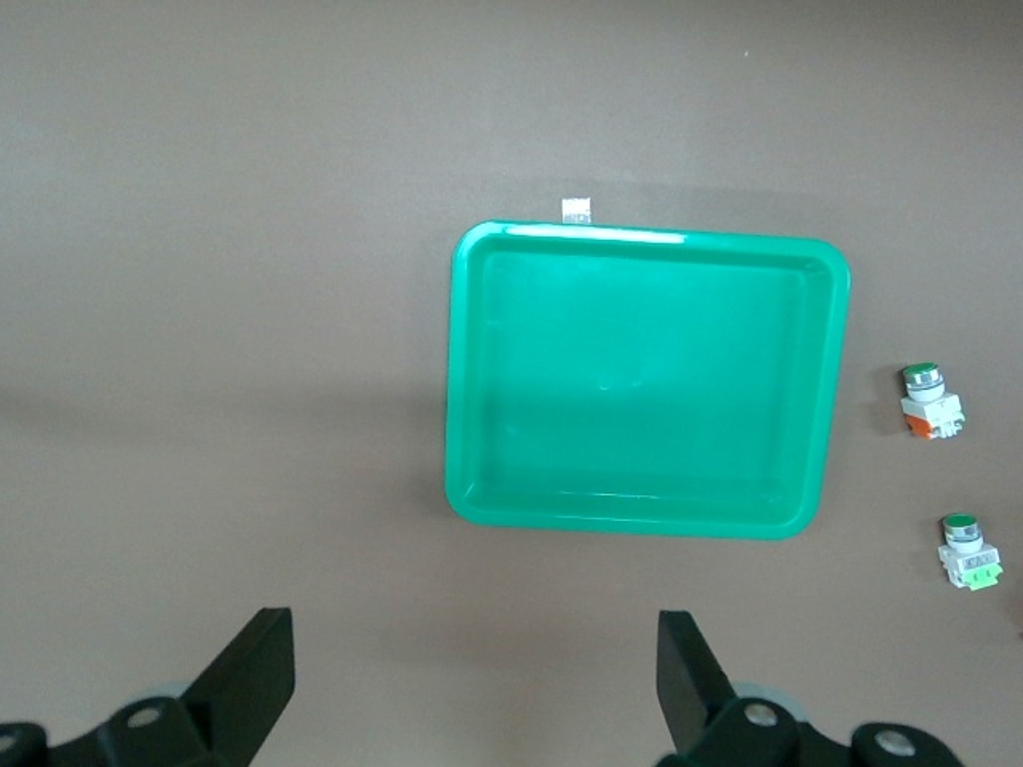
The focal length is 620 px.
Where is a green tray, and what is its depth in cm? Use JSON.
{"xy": [456, 384], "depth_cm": 53.2}
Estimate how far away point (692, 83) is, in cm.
50.9
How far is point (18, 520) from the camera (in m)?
0.599
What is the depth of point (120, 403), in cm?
57.3
